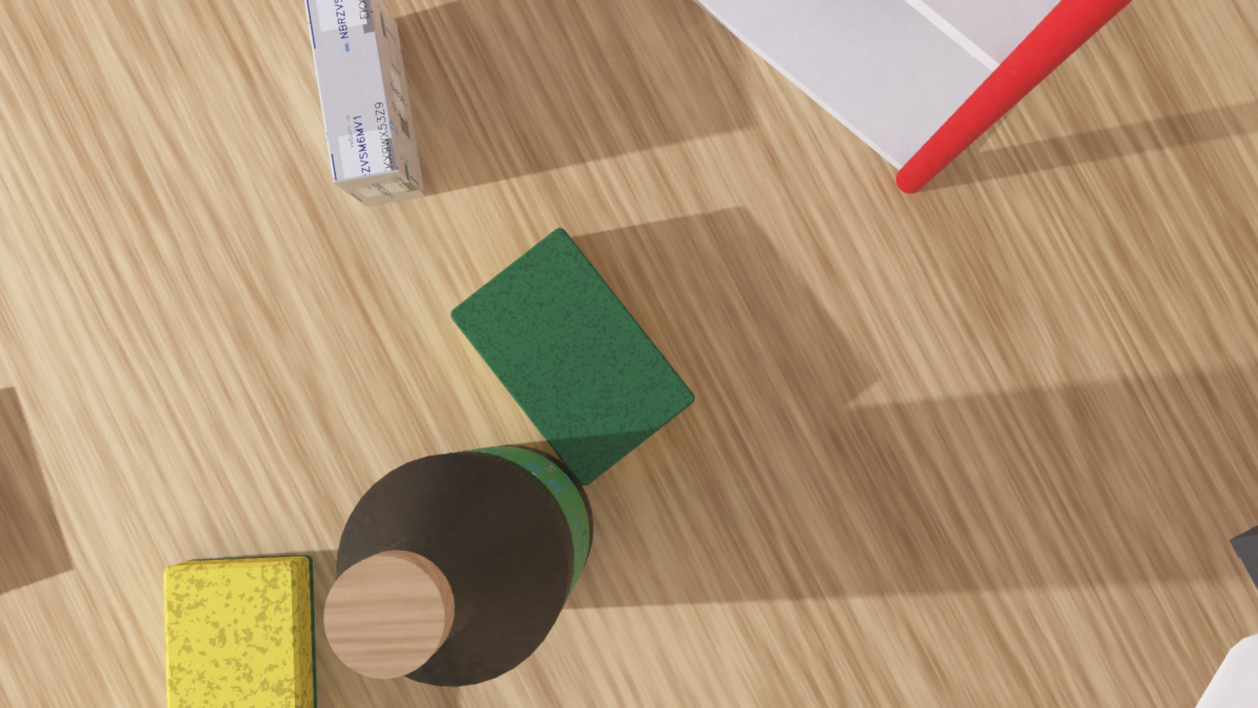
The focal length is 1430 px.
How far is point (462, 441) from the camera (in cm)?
65.6
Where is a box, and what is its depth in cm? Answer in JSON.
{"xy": [364, 100], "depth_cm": 59.7}
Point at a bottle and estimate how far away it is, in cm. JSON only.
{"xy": [457, 565], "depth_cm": 39.4}
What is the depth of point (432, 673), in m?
0.450
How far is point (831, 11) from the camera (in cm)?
65.2
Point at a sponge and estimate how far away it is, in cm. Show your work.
Location: (572, 357)
Edges: (504, 270), (640, 443)
Apparent span = sqrt((640 - 504)^2 + (443 - 270)^2) = 220 px
True span ≈ 9.6 cm
Distance from the camera = focal length * true span / apparent span = 1430 * 9.6 / 220 = 62.4 cm
